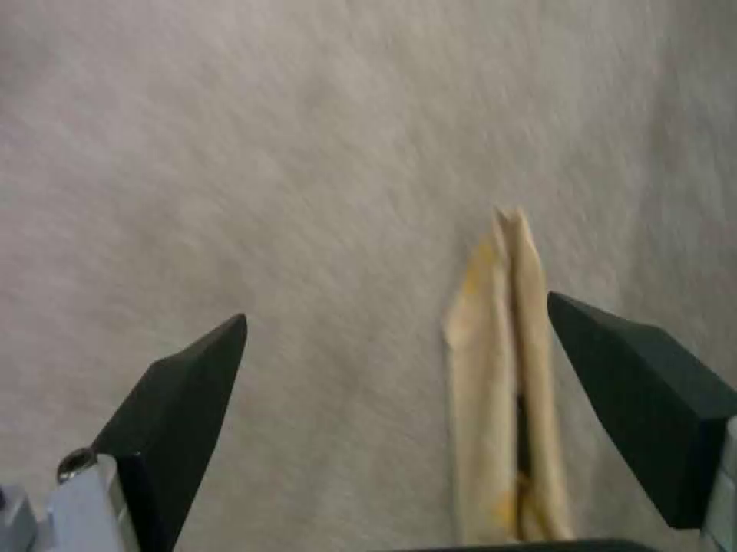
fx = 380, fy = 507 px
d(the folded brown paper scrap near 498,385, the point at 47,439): 283 mm
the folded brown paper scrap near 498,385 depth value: 234 mm
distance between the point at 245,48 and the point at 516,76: 260 mm
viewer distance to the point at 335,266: 291 mm
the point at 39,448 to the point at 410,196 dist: 284 mm
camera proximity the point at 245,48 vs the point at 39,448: the point at 39,448
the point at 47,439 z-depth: 235 mm
